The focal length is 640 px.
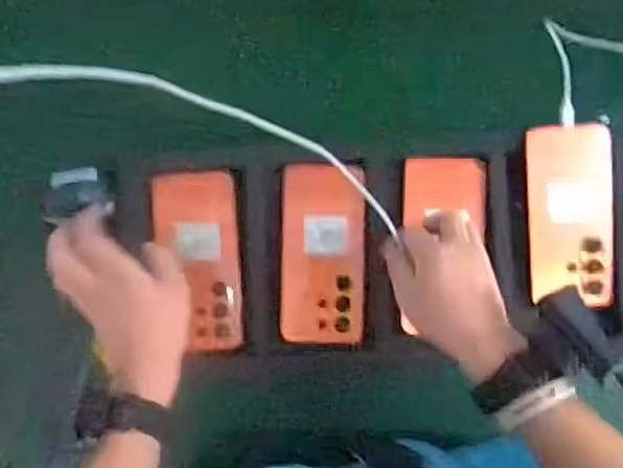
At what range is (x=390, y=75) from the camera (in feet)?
1.97

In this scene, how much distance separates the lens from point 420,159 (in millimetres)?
615

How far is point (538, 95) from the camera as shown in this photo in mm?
583

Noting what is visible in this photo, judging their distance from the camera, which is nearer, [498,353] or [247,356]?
[498,353]

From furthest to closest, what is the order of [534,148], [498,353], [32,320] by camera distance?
[32,320] → [534,148] → [498,353]

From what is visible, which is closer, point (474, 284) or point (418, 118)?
point (474, 284)

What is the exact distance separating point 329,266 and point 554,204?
0.22m

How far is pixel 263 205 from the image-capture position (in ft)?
2.02

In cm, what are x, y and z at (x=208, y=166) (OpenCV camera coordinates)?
(-9.8, -6.4, 61.4)

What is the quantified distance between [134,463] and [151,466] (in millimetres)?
15

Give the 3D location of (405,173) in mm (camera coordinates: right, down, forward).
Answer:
(90, -58, 618)

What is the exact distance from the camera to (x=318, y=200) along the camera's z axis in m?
0.61

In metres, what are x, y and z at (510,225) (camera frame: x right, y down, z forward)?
(0.189, -0.008, 0.613)

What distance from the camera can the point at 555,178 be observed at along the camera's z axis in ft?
1.99

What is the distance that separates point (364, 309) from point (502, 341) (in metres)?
0.17

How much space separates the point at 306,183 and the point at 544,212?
0.23 metres

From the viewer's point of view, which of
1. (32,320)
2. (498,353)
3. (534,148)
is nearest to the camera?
(498,353)

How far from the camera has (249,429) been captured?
59.5cm

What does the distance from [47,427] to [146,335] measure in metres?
0.34

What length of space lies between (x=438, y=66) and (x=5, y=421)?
60.4cm

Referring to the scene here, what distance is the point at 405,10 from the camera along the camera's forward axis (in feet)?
1.90

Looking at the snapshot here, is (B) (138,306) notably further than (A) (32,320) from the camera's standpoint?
No

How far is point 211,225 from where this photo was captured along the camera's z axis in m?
0.62
